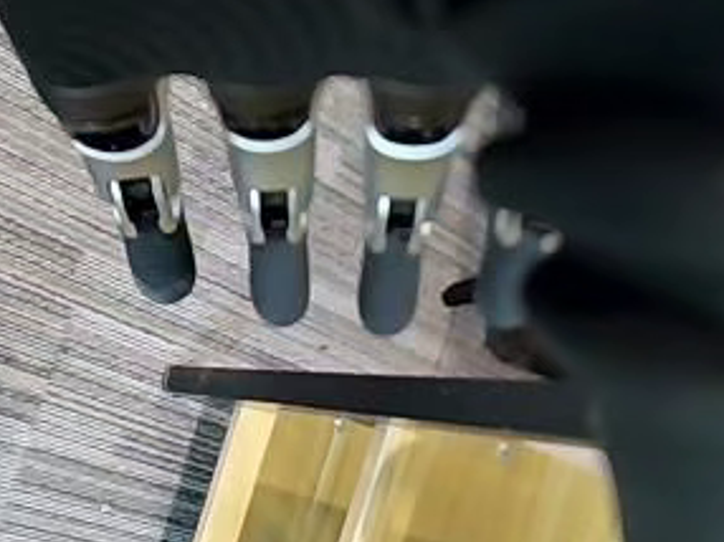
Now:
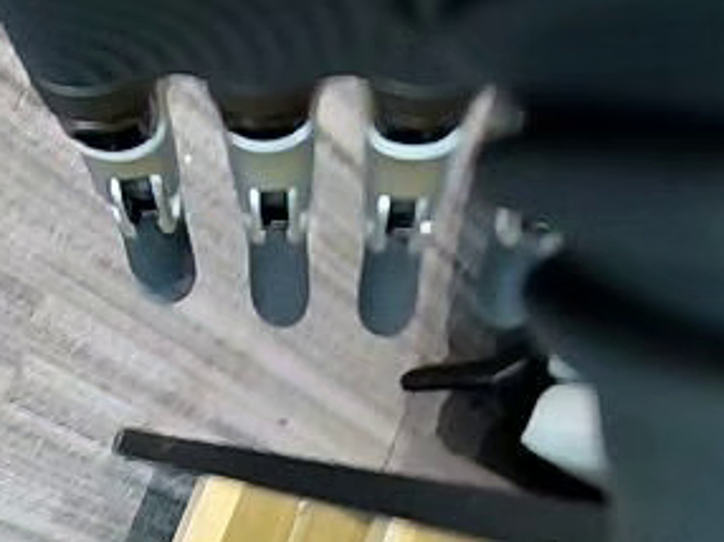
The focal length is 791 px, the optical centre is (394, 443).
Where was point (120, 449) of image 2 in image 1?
[167, 386]
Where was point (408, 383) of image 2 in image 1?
[450, 298]
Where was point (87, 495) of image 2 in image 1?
[143, 429]
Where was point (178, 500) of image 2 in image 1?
[225, 427]
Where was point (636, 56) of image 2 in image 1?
on the gripper
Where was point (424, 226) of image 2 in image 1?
on the gripper
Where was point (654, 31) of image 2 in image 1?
on the gripper
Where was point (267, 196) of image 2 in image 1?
on the gripper
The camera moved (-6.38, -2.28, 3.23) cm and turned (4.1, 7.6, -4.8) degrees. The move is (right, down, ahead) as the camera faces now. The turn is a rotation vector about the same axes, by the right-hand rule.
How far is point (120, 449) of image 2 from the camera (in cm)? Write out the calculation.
Match in image 1: (167, 386)
Lens distortion: small
Without the rotation = (167, 386) rotated by (-4.1, -7.6, 4.8) degrees = (53, 417)
Shift in x = 53 - 120 = -67 px
Pixels from centre = 53 - 394 = -341 px
Depth = (focal length · move right - pixels from centre · move ahead) / shift = (791 · (-6.38) - (-341) · 3.23) / (-67) = (-5046.58 - (-1101.43)) / (-67) = -3945.15 / (-67) = 58.9 cm
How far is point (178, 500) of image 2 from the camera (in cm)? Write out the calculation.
Match in image 1: (225, 427)
Lens distortion: small
Without the rotation = (225, 427) rotated by (-4.1, -7.6, 4.8) degrees = (111, 465)
Shift in x = 111 - 178 = -67 px
Pixels from centre = 111 - 394 = -283 px
Depth = (focal length · move right - pixels from centre · move ahead) / shift = (791 · (-6.38) - (-283) · 3.23) / (-67) = (-5046.58 - (-914.09)) / (-67) = -4132.49 / (-67) = 61.7 cm
